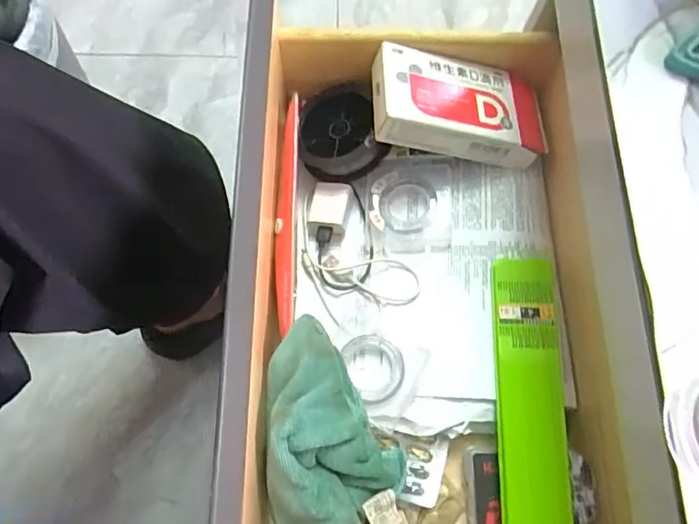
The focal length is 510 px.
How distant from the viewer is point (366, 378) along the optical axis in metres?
0.40

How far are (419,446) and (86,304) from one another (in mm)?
268

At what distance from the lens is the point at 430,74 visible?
1.400 ft

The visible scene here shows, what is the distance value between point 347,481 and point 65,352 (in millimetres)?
486

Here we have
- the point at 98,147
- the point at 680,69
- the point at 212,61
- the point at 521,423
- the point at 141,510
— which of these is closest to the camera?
the point at 680,69

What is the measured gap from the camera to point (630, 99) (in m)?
0.28

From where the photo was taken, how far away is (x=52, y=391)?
25.02 inches

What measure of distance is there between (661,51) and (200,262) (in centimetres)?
36.1

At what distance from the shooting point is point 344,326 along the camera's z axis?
0.41 metres

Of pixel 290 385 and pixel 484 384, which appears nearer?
pixel 290 385

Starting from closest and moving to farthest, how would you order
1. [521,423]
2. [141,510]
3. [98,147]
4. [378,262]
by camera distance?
[98,147] → [521,423] → [378,262] → [141,510]

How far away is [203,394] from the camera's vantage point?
649 mm

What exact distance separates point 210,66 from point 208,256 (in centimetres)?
47.9

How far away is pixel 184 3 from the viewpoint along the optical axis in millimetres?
833

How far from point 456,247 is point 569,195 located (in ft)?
0.33

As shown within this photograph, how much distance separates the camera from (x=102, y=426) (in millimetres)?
634

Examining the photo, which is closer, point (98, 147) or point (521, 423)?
point (98, 147)

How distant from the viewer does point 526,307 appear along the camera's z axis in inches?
15.81

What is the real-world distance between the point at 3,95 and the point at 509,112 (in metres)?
0.36

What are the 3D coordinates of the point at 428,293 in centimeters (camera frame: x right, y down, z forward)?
(6.6, 2.6, 42.1)

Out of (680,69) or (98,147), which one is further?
(98,147)

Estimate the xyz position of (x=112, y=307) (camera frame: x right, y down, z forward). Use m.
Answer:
(-0.160, 0.030, 0.342)

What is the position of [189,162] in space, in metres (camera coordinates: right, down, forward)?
(-0.145, -0.090, 0.459)
